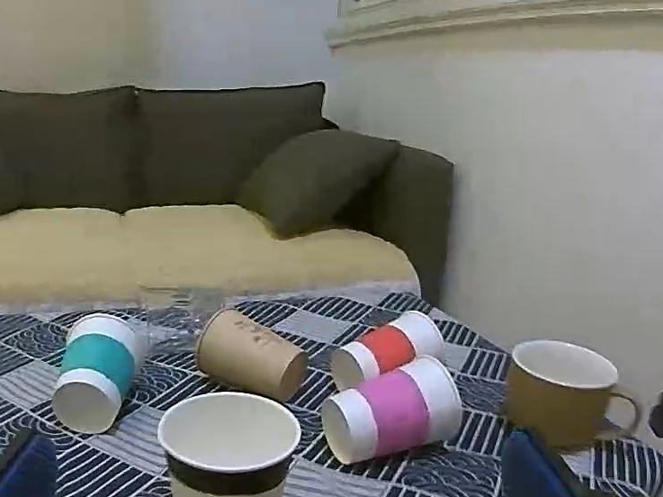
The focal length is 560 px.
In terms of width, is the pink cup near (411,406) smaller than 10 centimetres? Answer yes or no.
yes
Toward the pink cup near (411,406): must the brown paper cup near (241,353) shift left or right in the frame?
right
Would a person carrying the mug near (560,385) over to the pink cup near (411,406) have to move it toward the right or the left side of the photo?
left
